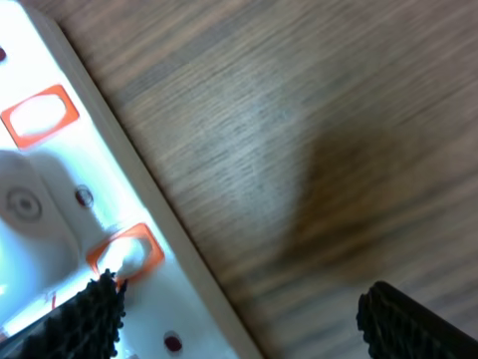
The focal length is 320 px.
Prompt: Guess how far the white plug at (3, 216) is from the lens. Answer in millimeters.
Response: 77 mm

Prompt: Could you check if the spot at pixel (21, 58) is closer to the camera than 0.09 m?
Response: No

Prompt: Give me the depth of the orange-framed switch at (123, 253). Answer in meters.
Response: 0.11 m

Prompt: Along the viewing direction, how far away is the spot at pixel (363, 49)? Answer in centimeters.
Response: 11 cm

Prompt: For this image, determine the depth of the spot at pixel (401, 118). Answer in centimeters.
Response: 11 cm

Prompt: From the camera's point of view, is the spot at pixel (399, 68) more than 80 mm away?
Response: Yes

